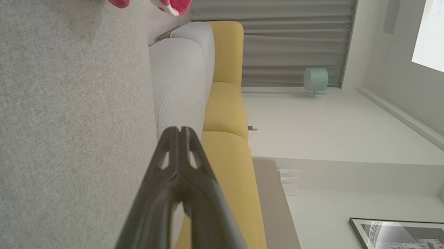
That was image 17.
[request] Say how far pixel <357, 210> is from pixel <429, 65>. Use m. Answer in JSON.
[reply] {"answer_m": 1.71}
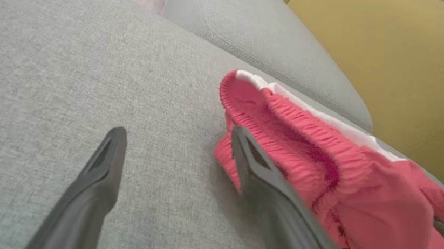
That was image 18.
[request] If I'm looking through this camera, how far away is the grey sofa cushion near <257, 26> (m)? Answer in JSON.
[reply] {"answer_m": 0.62}
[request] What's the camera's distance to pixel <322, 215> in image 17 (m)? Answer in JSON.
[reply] {"answer_m": 2.01}
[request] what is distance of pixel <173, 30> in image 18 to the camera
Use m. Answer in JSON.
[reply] {"answer_m": 0.30}
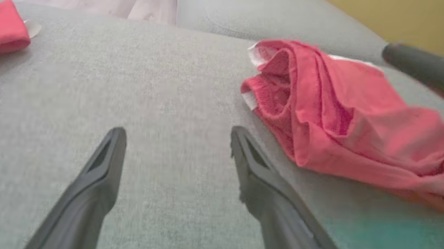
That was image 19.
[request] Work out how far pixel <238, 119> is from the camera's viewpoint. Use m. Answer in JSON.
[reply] {"answer_m": 0.23}
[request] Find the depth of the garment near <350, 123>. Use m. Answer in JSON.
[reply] {"answer_m": 0.17}
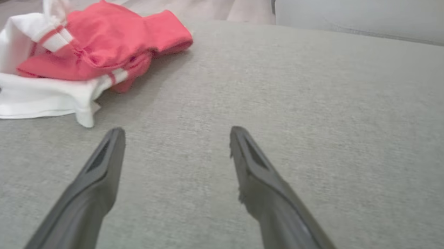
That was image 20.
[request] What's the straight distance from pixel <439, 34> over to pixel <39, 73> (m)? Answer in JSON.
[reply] {"answer_m": 0.72}
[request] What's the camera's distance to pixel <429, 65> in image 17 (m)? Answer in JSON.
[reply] {"answer_m": 2.79}
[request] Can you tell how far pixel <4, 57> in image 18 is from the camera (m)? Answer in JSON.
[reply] {"answer_m": 0.13}
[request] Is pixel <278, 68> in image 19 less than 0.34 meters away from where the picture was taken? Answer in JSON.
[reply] {"answer": true}
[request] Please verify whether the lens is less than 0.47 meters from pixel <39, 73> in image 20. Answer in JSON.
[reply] {"answer": true}
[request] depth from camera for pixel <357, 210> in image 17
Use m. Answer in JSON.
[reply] {"answer_m": 2.09}
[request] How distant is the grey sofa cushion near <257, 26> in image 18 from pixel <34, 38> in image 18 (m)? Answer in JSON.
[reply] {"answer_m": 0.54}
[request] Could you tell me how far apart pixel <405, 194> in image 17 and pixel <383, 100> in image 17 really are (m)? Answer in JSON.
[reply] {"answer_m": 1.46}
